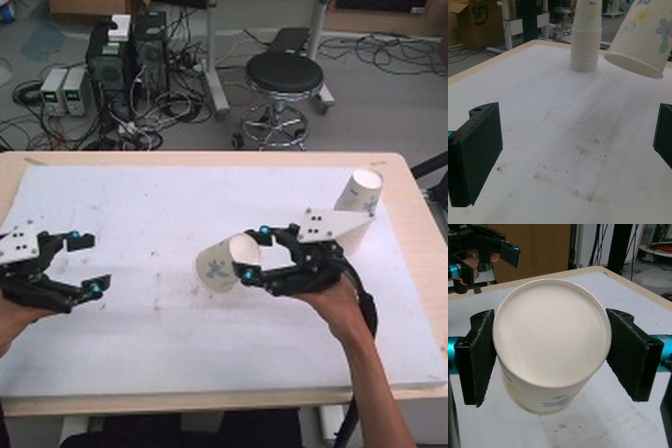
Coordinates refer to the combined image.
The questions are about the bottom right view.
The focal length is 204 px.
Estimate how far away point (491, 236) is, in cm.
31.4
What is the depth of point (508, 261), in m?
0.311
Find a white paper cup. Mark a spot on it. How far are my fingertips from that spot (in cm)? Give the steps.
Where the fingertips would meet: pixel (549, 347), depth ≈ 11.2 cm
White paper cup: pixel (548, 346), depth ≈ 9.4 cm
Forward = object depth − fingertip depth = 9.4 − 11.2 = -1.8 cm
Right of the fingertips ≈ -0.2 cm
Down from the fingertips ≈ -0.1 cm
Distance = √(forward² + right² + down²) = √((-1.8)² + (-0.2)² + (-0.1)²) = 1.8 cm
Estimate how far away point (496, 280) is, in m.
1.939
